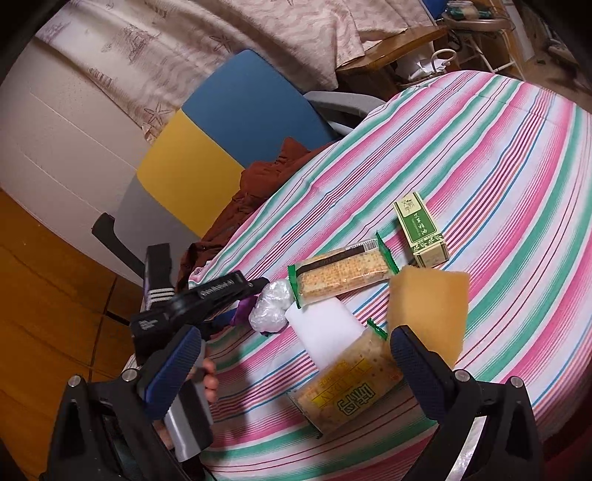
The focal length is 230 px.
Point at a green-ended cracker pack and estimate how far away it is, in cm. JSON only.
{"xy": [344, 274], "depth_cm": 21.2}
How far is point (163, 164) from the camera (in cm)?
79.5
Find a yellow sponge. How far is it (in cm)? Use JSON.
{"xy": [429, 307], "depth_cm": 12.9}
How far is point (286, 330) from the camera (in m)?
0.261
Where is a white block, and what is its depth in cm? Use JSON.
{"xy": [326, 329], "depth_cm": 20.7}
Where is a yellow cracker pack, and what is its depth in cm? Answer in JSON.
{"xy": [348, 389], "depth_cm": 15.4}
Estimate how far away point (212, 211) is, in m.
0.920
